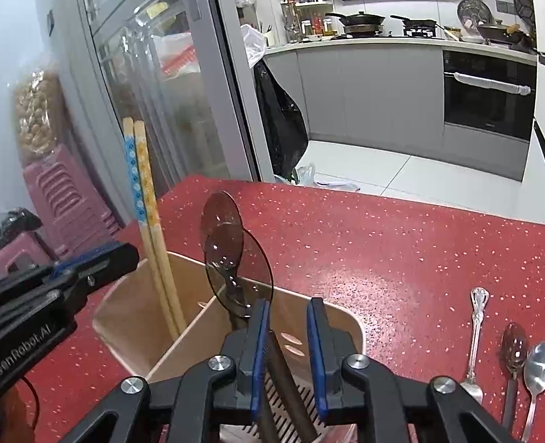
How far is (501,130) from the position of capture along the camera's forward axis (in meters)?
1.19

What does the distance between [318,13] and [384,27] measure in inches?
24.58

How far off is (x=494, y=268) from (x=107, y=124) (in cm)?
120.7

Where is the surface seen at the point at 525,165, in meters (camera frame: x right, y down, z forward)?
(1.484, -0.361, 1.176)

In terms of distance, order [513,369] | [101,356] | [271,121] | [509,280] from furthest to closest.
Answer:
[271,121] → [101,356] → [509,280] → [513,369]

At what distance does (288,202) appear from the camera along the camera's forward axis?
1.550 ft

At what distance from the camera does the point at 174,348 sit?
0.439ft

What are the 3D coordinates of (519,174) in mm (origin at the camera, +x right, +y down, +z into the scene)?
(1475, -309, 1227)

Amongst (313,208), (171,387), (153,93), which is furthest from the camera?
(153,93)

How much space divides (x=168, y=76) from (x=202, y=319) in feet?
2.33

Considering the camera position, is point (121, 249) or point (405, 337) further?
point (405, 337)

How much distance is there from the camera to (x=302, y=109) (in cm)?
211.2

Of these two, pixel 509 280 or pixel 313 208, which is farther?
pixel 313 208

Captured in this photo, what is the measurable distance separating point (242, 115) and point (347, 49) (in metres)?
1.54

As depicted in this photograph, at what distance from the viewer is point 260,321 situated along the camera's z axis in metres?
0.10

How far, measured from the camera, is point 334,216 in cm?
41.2

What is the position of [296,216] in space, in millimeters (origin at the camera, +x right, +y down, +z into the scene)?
(37, -8, 435)

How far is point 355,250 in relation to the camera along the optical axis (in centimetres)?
34.5

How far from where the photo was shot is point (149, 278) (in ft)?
0.62

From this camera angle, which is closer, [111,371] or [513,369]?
[513,369]

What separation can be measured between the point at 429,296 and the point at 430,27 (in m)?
1.91

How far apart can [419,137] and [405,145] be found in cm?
12.8

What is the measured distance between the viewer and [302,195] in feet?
1.58
